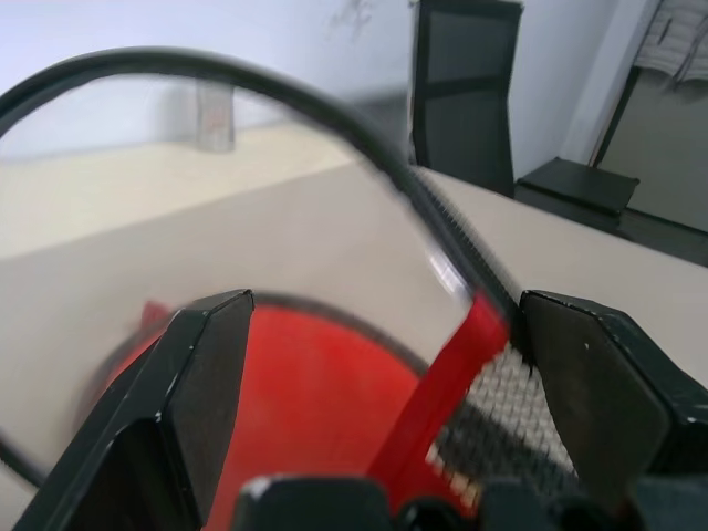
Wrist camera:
Operator: Distance of the spot at pixel (188, 360) from the lens?
1: 6.5 centimeters
2: 1.7 centimeters
3: 3.4 centimeters
Robot: 1
Operator: Can you tell me whether the spot at pixel (215, 137) or the spot at pixel (631, 329) is closer to the camera?
1: the spot at pixel (215, 137)
2: the spot at pixel (631, 329)
Robot: 2
Operator: dist the spot at pixel (193, 387) to the spot at pixel (172, 468)?
Robot: 1.1 centimeters
Operator: Guess how far the spot at pixel (193, 387) is from the lens.
1: 1.6 centimeters
2: 13.4 centimeters
3: 3.2 centimeters
4: 6.5 centimeters
Robot: 4
Operator: What's the camera depth reading for the spot at pixel (642, 396)?
1: 10.2 centimeters
2: 6.1 centimeters
Robot: 2
Operator: If I'm looking through this camera, how far away is the spot at pixel (653, 382)?
1: 6.1 centimeters
2: 13.0 centimeters
Robot: 1
Operator: What's the distance to the spot at pixel (172, 468) from the camera position?
1: 6.1 centimeters
2: 10.6 centimeters
Robot: 1
Operator: Estimate the distance that separates the spot at pixel (631, 329) and the spot at pixel (215, 137).
1: 44.9 centimeters
2: 70.4 centimeters
3: 28.7 centimeters
Robot: 2
